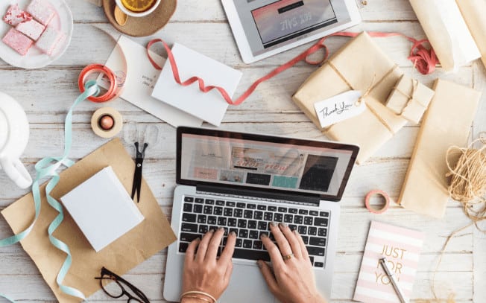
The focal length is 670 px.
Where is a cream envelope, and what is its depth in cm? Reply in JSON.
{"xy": [144, 83], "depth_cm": 124.5}
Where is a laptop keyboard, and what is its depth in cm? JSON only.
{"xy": [252, 225], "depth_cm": 123.1}
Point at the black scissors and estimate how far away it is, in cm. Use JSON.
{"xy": [138, 170], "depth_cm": 124.0}
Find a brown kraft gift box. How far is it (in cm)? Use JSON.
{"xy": [435, 147], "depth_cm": 125.0}
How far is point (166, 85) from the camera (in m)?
1.231
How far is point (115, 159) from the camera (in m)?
1.243
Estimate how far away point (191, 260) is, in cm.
122.1
